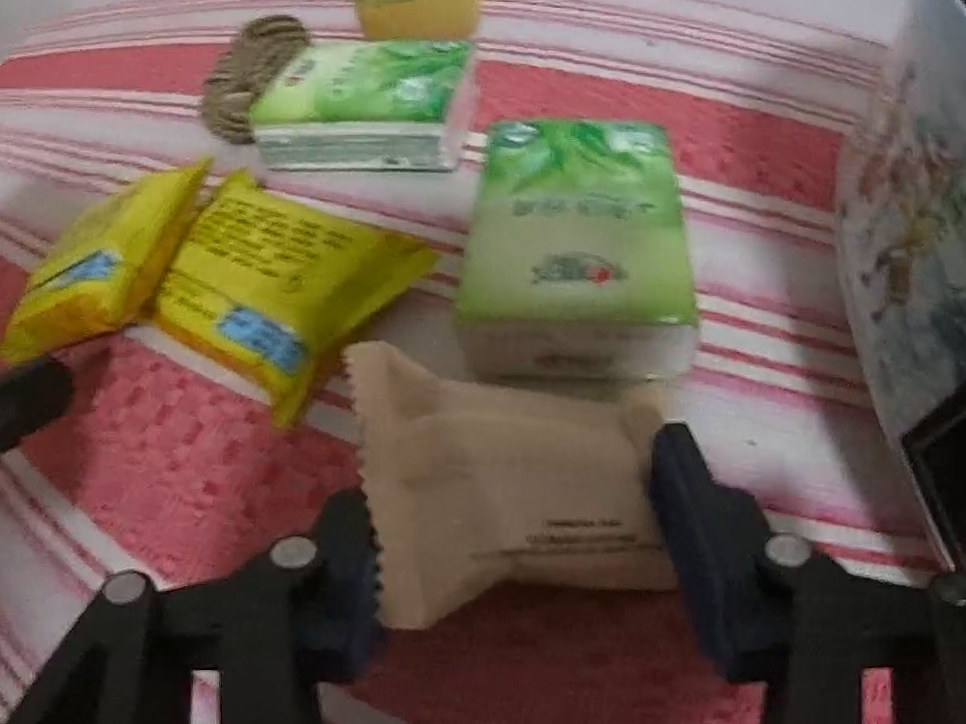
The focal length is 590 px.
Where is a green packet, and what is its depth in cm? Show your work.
Location: (578, 273)
Opposite edges: (467, 246), (687, 251)
Size in pixels = √((687 − 467)² + (251 − 246)²) = 220 px
Real size ≈ 5.5 cm
Depth = focal length × real size / size in pixels = 590 × 5.5 / 220 = 14.8 cm
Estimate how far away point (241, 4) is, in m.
0.333
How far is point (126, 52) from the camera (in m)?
0.317
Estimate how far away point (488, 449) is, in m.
0.106
